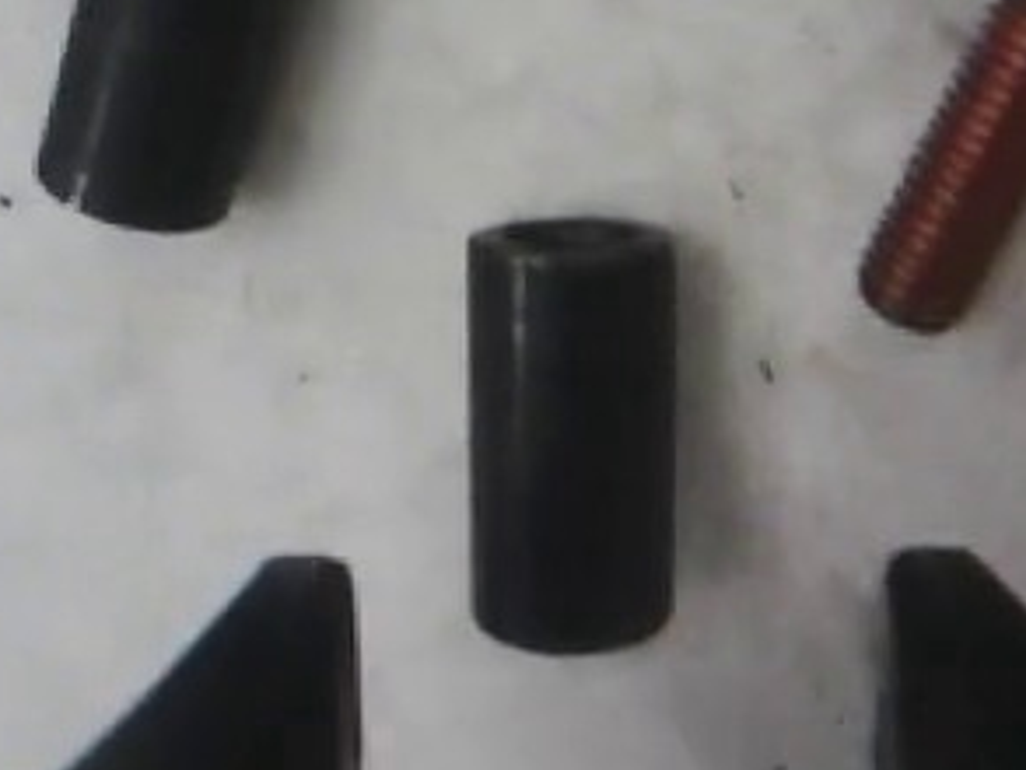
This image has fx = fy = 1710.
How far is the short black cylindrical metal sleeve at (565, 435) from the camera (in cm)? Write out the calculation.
Actual size ≈ 1.7 cm
Opposite edges: (470, 435), (674, 435)
Size in pixels = 674 - 470 = 204 px
Distance = focal length · actual size / size in pixels = 1710 · 1.7 / 204 = 14.2 cm
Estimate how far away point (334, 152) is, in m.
0.16
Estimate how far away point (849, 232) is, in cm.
14.3
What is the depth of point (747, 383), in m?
0.15
